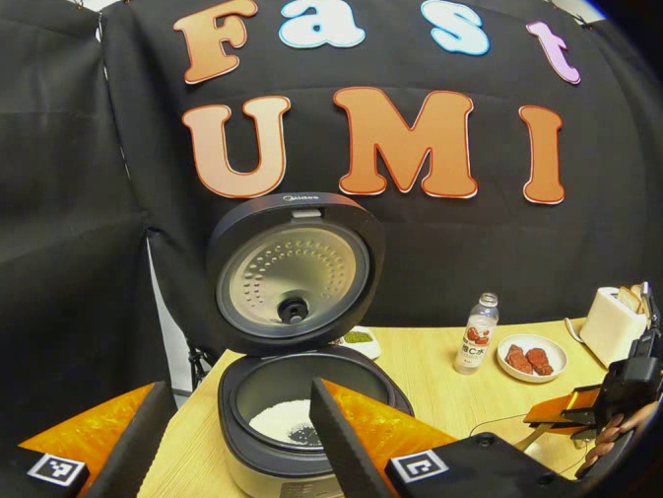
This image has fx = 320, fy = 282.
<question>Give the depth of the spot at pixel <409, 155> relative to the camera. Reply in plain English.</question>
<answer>That's 727 mm.</answer>
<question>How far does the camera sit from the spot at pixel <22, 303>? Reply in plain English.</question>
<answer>416 mm or so.</answer>
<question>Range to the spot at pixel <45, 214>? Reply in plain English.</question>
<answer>It's roughly 504 mm from the lens.</answer>
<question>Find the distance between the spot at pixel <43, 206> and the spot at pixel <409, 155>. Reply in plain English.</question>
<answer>Roughly 895 mm in a straight line.</answer>
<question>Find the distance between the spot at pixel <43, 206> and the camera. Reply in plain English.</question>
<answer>Close to 497 mm.</answer>
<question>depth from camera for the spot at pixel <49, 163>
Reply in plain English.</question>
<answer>Estimated at 516 mm.</answer>
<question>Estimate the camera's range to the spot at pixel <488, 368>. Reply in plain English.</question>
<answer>Roughly 605 mm.</answer>
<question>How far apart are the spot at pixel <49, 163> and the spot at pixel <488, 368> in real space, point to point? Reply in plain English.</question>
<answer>The distance is about 1185 mm.</answer>
